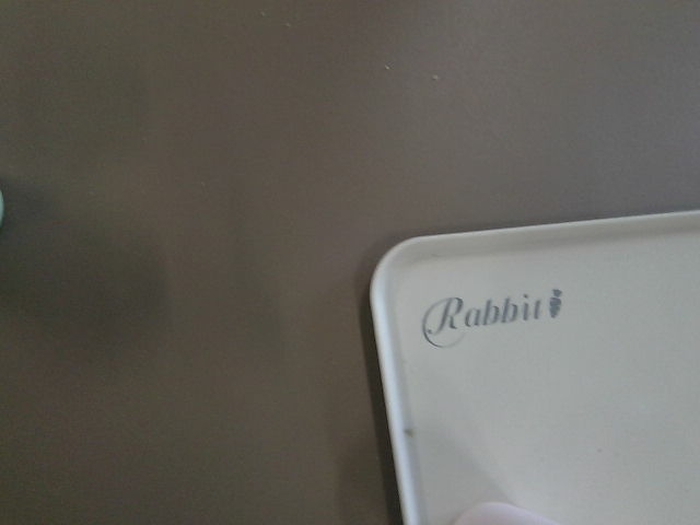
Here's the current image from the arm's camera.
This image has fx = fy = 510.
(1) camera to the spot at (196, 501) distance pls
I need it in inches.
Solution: It's about 10.8 in away.
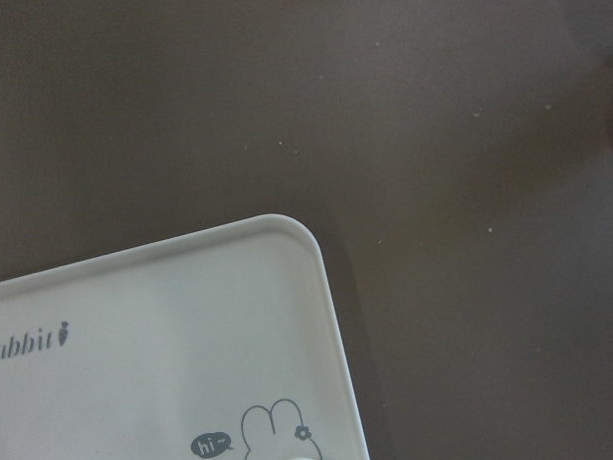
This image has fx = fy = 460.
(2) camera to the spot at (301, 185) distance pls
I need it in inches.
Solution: It's about 12.7 in away.
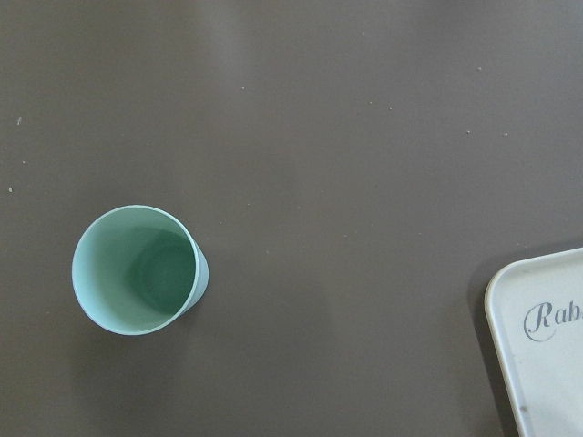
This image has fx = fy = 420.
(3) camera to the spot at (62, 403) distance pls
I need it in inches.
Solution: It's about 12.5 in away.
